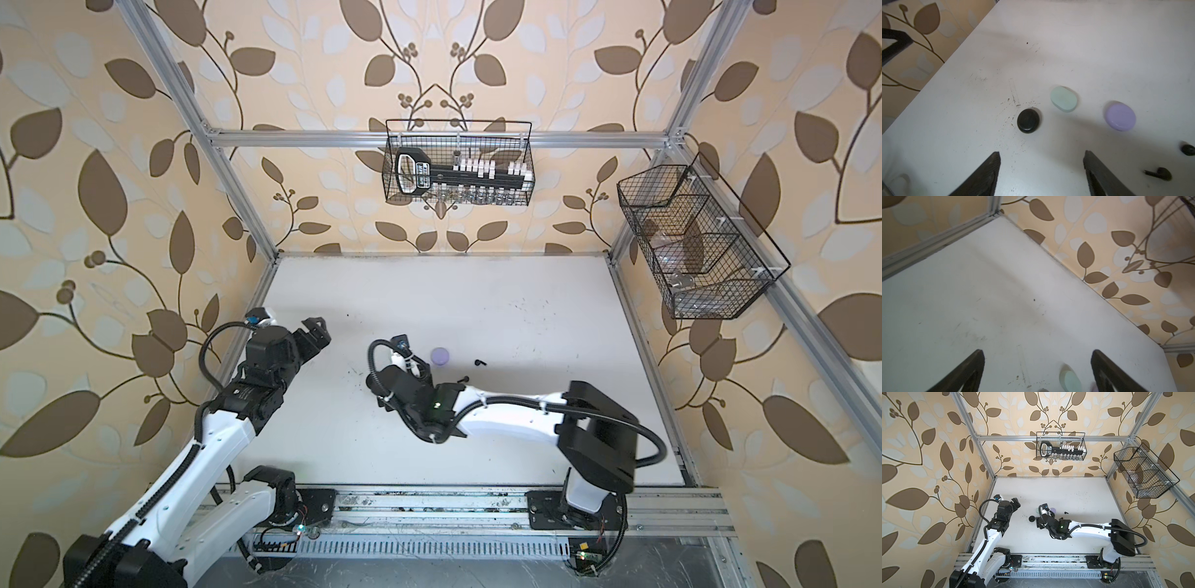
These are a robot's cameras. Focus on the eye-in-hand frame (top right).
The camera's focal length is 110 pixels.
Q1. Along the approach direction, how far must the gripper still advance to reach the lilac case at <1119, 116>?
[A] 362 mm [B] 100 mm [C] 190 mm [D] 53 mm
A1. [B]

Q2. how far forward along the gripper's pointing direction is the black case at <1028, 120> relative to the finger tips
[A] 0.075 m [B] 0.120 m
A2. [B]

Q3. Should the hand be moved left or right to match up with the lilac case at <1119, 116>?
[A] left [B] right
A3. [B]

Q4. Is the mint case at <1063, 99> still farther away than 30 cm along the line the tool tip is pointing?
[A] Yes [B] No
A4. [B]

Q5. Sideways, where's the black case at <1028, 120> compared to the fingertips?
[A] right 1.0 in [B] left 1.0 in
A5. [B]

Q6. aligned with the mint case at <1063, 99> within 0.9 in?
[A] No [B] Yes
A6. [A]

